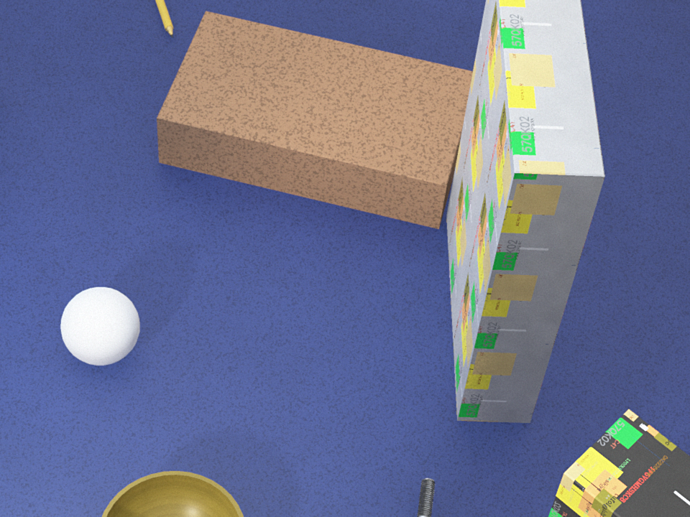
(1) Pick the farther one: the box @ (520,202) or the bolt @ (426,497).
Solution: The bolt
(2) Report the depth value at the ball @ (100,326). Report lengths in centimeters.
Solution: 108.3 centimeters
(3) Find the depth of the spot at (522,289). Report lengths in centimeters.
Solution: 98.6 centimeters
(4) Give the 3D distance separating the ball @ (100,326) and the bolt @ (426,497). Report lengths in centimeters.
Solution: 25.9 centimeters
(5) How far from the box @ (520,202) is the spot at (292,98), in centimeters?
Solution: 35.4 centimeters
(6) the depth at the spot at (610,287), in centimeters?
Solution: 119.8 centimeters
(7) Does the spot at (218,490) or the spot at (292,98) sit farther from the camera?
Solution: The spot at (292,98)
